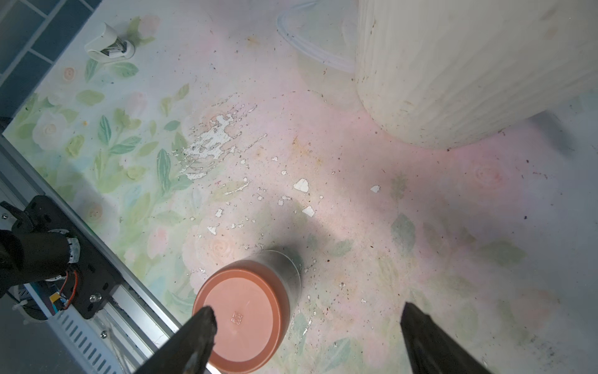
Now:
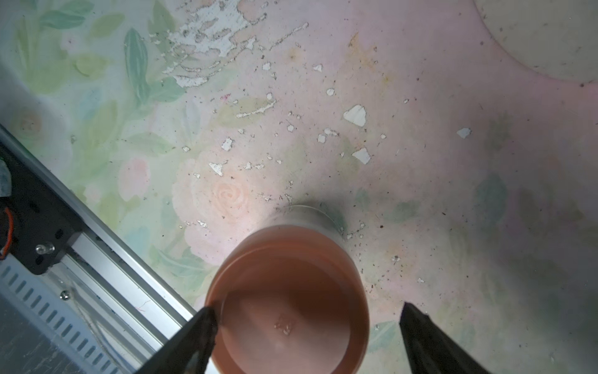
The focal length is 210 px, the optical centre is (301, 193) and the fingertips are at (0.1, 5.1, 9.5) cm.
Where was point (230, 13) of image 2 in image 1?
[220, 134]
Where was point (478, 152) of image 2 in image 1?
[388, 201]
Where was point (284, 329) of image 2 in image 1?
[237, 321]
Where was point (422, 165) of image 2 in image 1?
[351, 213]
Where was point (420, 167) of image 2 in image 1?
[349, 215]
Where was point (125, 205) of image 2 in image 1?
[151, 261]
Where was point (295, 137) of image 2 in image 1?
[263, 204]
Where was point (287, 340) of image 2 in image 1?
[238, 328]
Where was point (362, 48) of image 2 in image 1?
[301, 144]
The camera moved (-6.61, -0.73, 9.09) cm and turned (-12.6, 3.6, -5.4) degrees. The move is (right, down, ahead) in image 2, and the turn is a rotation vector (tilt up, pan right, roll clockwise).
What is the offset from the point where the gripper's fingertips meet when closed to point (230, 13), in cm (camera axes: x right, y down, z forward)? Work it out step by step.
Same point in image 1: (220, 134)
Lens distortion: small, but non-square pixels can throw off triangulation
Depth ≈ 19.9 cm
Right of the camera ≈ -6.8 cm
Down from the camera ≈ -15.9 cm
From the fingertips = (right, down, depth) - fingertips = (-6.8, -15.9, 19.9) - (0.1, 5.1, 9.5) = (-6.9, -21.0, 10.4) cm
If I closed now, would that point be between the fingertips? no
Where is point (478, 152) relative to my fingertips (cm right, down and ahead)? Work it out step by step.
Same point in image 1: (388, 201)
Lens distortion: small
Corrected for the turn = (388, 201) rotated by (12.6, -3.6, 5.4) degrees = (375, 162)
Disparity in x = 375 - 478 = -103 px
Pixels from centre = 375 - 301 = 74 px
Depth = (focal length * move right - pixels from centre * move ahead) / disparity = (210 * (-6.61) - 74 * 9.09) / (-103) = (-1388.1 - 672.66) / (-103) = -2060.76 / (-103) = 20.0 cm
Right of the camera ≈ 16.8 cm
Down from the camera ≈ -3.6 cm
From the fingertips = (right, down, depth) - fingertips = (16.8, -3.6, 20.0) - (0.1, 5.1, 9.5) = (16.7, -8.7, 10.5) cm
If I closed now, would that point be between the fingertips? no
